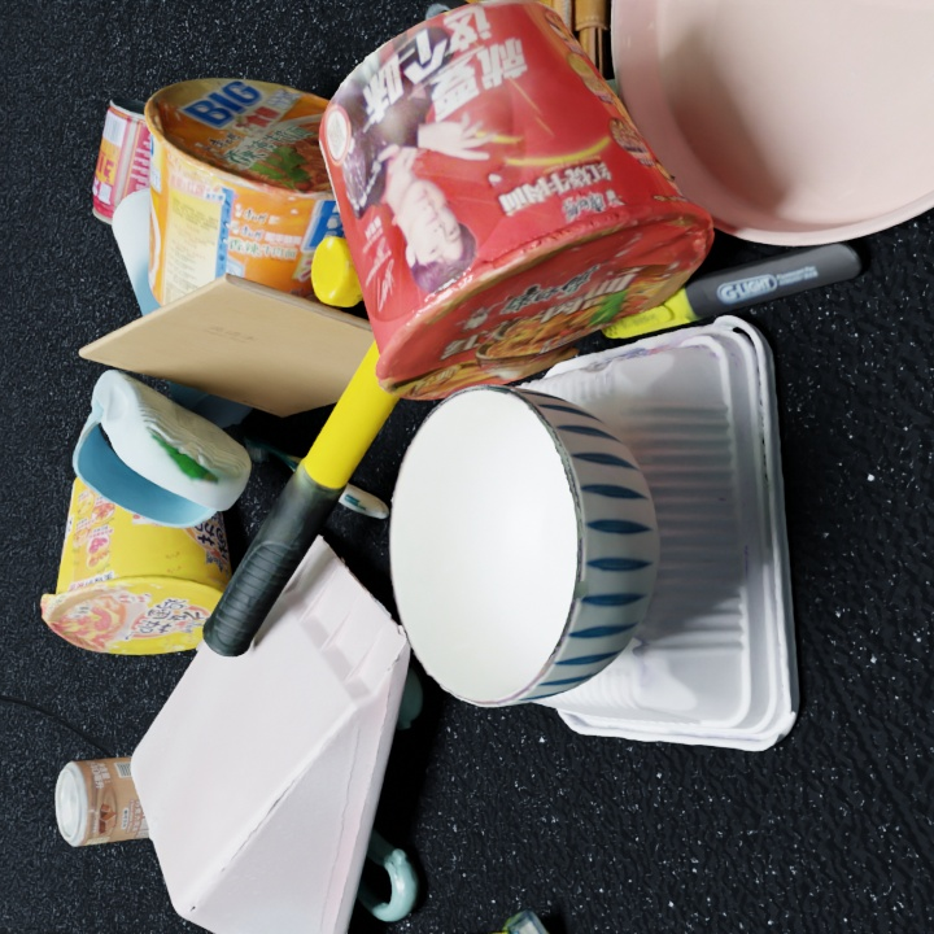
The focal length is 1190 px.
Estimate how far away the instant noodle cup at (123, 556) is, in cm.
86.6
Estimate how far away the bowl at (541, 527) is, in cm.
44.5
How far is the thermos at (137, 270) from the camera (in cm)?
89.4
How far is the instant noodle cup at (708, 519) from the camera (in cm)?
50.3
